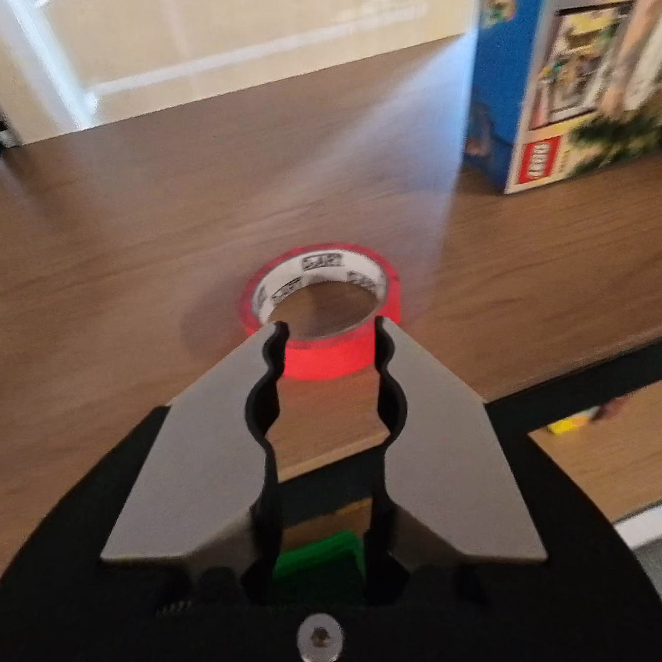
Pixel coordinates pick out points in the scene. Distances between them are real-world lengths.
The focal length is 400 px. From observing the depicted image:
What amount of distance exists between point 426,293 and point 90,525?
0.228 metres

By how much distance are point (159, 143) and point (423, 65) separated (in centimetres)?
37.0

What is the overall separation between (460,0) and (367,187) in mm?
482

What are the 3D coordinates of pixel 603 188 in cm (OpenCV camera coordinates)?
(20.9, -10.7, 31.7)

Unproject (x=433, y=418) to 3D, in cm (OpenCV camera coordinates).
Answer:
(2.3, 2.0, 8.8)

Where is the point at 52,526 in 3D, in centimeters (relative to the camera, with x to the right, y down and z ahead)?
(-4.7, 3.3, 6.6)

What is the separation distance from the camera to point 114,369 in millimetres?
250

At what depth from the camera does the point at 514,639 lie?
4.7cm

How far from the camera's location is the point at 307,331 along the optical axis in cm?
25.2

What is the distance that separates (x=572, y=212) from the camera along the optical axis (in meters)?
0.301

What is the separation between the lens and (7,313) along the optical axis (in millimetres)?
306

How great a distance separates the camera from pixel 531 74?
0.272 meters

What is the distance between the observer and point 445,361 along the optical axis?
0.724 ft

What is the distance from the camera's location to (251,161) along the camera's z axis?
439 millimetres

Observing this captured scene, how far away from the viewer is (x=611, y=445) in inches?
27.10

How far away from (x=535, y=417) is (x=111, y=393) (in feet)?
0.824
